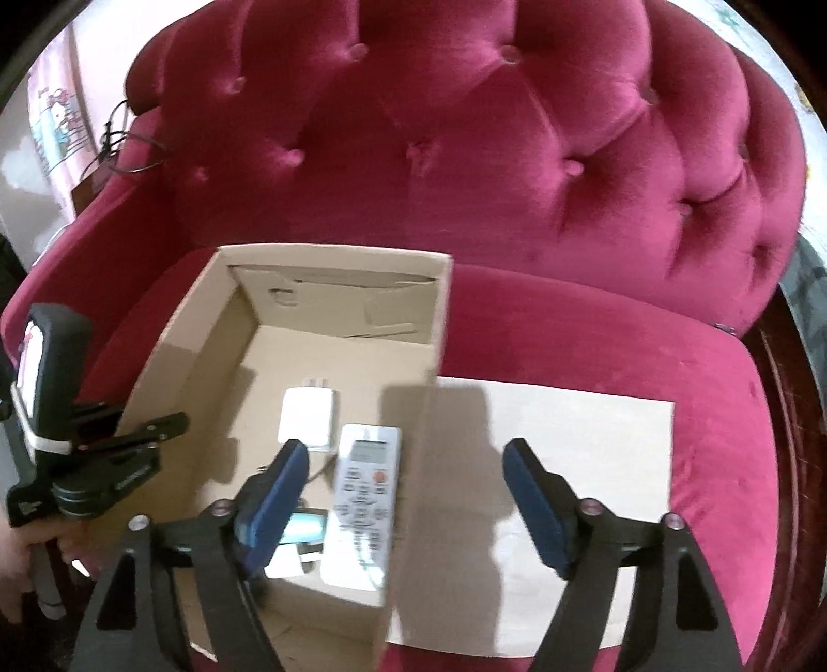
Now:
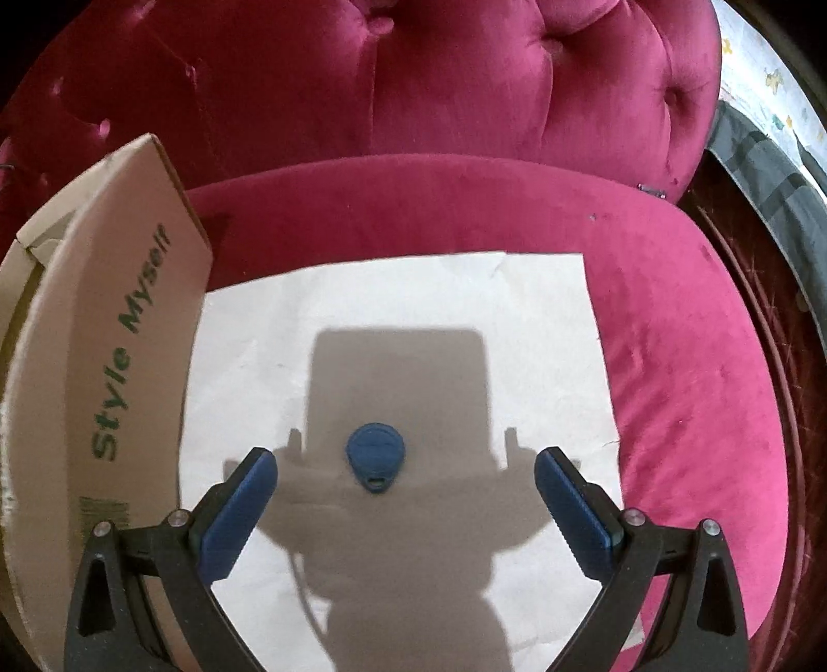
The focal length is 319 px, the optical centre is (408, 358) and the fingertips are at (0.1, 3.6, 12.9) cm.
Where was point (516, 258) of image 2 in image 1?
[634, 400]
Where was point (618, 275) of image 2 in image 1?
[690, 410]
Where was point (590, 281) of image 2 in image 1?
[672, 415]
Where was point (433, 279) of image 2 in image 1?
[591, 407]
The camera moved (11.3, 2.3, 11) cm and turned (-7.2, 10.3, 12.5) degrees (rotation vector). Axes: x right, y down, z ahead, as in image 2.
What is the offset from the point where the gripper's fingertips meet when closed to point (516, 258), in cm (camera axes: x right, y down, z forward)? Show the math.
Same point in image 1: (634, 400)
Lens distortion: too large to triangulate
Depth ≈ 18.7 cm
Right of the camera ≈ 6.8 cm
Down from the camera ≈ -6.3 cm
Offset = (right, down, depth) - fingertips = (6.8, -6.3, 18.7) - (0.1, 3.6, 12.9) = (6.7, -9.9, 5.8) cm
If I closed now, would that point be between the fingertips? no
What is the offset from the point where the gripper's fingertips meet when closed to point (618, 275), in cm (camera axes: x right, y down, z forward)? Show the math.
Same point in image 1: (690, 410)
Lens distortion: too large to triangulate
Depth ≈ 19.9 cm
Right of the camera ≈ 16.1 cm
Down from the camera ≈ -6.3 cm
Offset = (right, down, depth) - fingertips = (16.1, -6.3, 19.9) - (0.1, 3.6, 12.9) = (16.0, -9.9, 7.0) cm
If I closed now, would that point be between the fingertips? no
